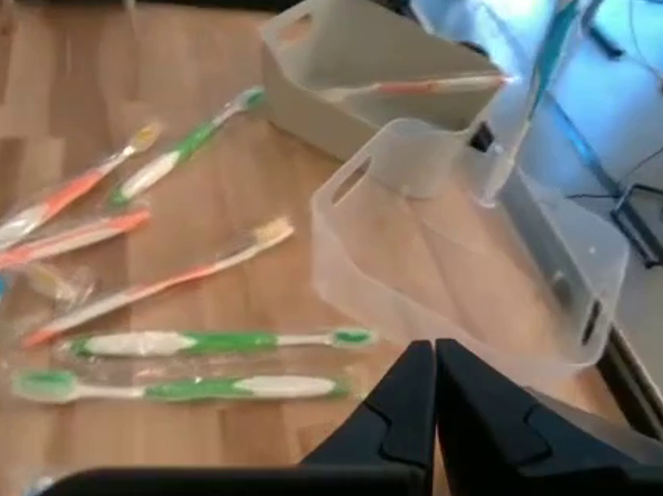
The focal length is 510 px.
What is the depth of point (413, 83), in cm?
46.4
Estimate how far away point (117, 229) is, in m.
0.35
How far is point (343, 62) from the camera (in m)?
0.52
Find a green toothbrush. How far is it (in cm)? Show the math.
Location: (49, 386)
Edges: (13, 387), (343, 387)
Apparent span = 343 - 13 = 330 px
True span: about 18.5 cm
Depth = focal length * true span / apparent span = 510 * 18.5 / 330 = 28.6 cm
